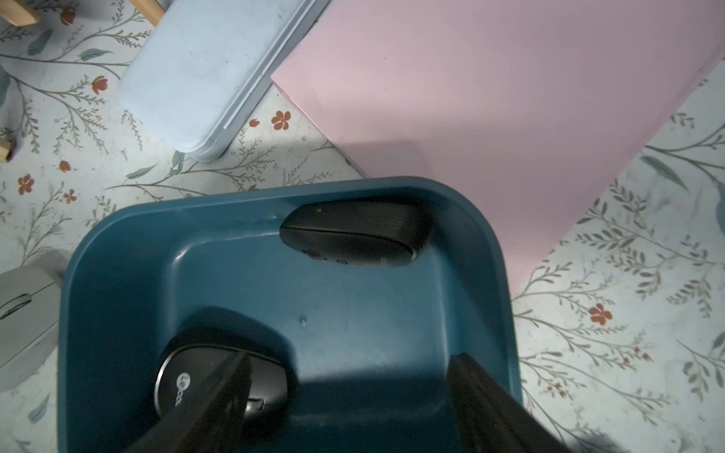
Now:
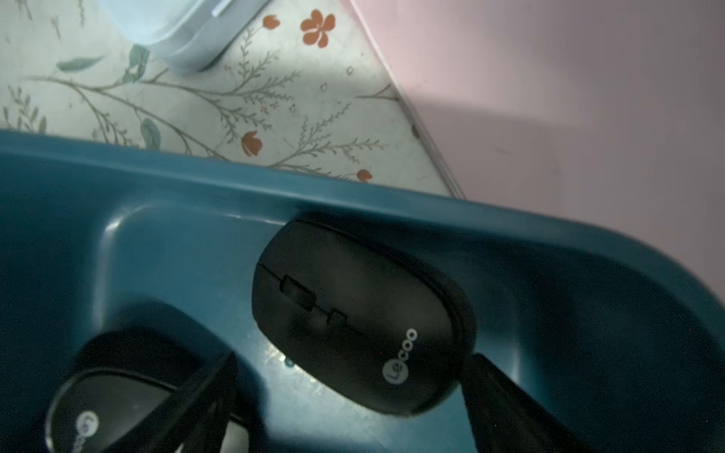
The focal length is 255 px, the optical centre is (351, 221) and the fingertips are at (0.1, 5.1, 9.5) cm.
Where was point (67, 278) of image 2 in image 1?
[153, 301]
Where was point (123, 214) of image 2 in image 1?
[180, 254]
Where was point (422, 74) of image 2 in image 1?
[341, 131]
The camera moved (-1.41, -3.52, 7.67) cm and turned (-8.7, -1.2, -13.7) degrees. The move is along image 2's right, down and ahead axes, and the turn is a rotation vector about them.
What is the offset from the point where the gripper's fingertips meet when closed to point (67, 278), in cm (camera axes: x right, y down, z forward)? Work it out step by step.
Same point in image 1: (153, 301)
Lens distortion: small
With the camera's turn undone = (153, 301) rotated by (8.7, 1.2, 13.7) degrees = (157, 214)
Disparity in x = 157 - 67 = 90 px
Pixels from centre = 157 - 351 = -194 px
Depth = (focal length * move right - pixels from centre * move ahead) / disparity = (255 * (-1.41) - (-194) * 7.67) / 90 = (-359.55 - (-1487.98)) / 90 = 1128.43 / 90 = 12.5 cm
Right of the camera: about -14.0 cm
Down from the camera: about 2.6 cm
From the fingertips = (right, down, depth) - fingertips = (-14.0, 2.6, 12.5) - (0.1, 5.1, 9.5) = (-14.1, -2.5, 3.0) cm
Is that point where the fingertips would close? no
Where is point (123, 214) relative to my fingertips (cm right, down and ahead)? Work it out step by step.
Same point in image 1: (180, 254)
Lens distortion: small
With the camera's turn undone = (180, 254) rotated by (8.7, 1.2, 13.7) degrees = (189, 175)
Disparity in x = 189 - 123 = 66 px
Pixels from centre = 189 - 351 = -162 px
Depth = (focal length * move right - pixels from centre * move ahead) / disparity = (255 * (-1.41) - (-162) * 7.67) / 66 = (-359.55 - (-1242.54)) / 66 = 882.99 / 66 = 13.4 cm
Right of the camera = (x - centre x) * depth / focal length = (123 - 351) * 13.4 / 255 = -12.0 cm
Down from the camera = (y - centre y) * depth / focal length = (214 - 221) * 13.4 / 255 = -0.4 cm
From the fingertips = (right, down, depth) - fingertips = (-12.0, -0.4, 13.4) - (0.1, 5.1, 9.5) = (-12.1, -5.5, 3.9) cm
Is that point where the fingertips would close? no
